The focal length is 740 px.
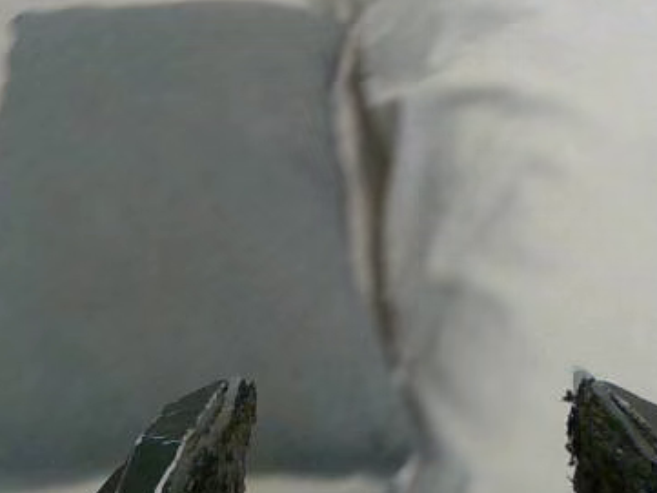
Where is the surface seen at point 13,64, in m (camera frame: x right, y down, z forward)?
(-0.230, -0.133, 0.549)

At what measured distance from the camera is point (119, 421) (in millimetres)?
384

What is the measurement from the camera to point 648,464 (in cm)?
8.7

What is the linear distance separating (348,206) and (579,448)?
0.375 metres

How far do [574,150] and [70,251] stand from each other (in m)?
0.272

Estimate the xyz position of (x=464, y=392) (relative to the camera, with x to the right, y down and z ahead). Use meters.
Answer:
(0.064, 0.069, 0.350)

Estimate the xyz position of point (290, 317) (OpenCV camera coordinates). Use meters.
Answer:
(-0.020, 0.038, 0.396)

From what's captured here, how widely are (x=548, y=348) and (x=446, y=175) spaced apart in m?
0.125

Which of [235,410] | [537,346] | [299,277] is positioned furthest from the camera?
[299,277]

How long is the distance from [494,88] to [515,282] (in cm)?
11.7

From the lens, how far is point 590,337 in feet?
1.064

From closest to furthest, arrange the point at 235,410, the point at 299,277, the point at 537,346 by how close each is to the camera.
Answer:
the point at 235,410 → the point at 537,346 → the point at 299,277

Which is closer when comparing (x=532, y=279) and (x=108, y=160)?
(x=532, y=279)

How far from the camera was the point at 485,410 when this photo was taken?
33.5cm

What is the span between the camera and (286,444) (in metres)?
0.383

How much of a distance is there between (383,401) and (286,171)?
5.86 inches

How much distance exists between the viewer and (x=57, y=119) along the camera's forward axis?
1.578ft

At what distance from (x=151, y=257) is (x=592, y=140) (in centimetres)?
23.5

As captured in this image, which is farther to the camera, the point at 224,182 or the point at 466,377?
the point at 224,182

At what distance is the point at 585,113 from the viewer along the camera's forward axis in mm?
382

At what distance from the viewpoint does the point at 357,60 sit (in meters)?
0.597

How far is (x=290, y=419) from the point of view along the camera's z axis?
379mm
